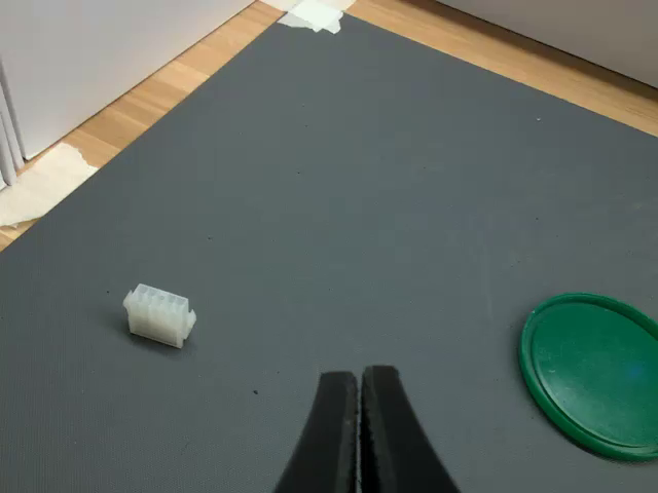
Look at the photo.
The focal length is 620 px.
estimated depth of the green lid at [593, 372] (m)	0.300
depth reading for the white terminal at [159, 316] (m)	0.265
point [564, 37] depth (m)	0.499
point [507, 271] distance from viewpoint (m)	0.335
